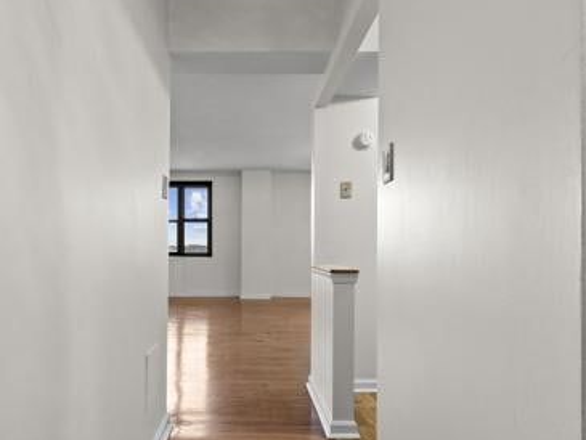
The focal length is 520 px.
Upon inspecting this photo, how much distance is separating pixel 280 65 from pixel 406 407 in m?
2.44

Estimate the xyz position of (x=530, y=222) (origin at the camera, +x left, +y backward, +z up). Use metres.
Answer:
(-0.39, -0.89, -0.01)

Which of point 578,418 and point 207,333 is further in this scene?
point 207,333

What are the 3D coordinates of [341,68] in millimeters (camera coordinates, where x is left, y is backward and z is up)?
(-278, -3192, 902)

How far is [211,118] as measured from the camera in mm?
6063

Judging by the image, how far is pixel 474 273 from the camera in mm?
1101

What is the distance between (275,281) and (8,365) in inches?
392

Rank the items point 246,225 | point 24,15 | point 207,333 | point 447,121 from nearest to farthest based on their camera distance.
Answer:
point 24,15, point 447,121, point 207,333, point 246,225

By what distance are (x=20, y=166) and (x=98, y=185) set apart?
0.56 m

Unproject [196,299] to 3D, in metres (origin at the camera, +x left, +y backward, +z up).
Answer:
(2.01, -10.48, -1.66)

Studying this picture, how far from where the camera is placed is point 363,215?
3.99 m

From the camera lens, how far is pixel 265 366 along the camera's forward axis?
181 inches

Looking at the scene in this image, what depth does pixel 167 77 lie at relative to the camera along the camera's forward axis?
3.01 meters

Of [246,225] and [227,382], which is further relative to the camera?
[246,225]

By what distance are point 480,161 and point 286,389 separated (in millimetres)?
3142

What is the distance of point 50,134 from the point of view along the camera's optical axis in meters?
1.20

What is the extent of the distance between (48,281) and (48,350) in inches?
6.5

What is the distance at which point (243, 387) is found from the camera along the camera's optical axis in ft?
12.7

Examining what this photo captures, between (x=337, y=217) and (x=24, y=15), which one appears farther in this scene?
(x=337, y=217)

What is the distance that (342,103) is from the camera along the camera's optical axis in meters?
4.06

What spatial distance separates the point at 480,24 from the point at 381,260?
100cm

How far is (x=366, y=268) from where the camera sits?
396 centimetres

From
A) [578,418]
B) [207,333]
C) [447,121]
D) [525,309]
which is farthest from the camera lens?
[207,333]
